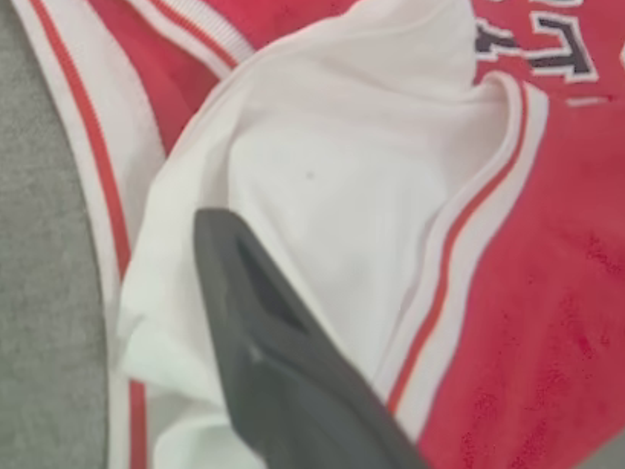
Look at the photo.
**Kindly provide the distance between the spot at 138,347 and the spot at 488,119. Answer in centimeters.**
Best guess: 10.5 cm.

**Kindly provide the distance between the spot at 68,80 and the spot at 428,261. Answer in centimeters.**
Best guess: 9.0 cm.

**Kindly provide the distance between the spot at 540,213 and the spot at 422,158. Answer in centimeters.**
Best guess: 4.4 cm.

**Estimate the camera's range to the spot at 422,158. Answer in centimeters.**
Somewhere near 19.1 cm.

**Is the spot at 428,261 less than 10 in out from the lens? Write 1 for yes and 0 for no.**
1

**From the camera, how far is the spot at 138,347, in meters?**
It's roughly 0.154 m from the lens.

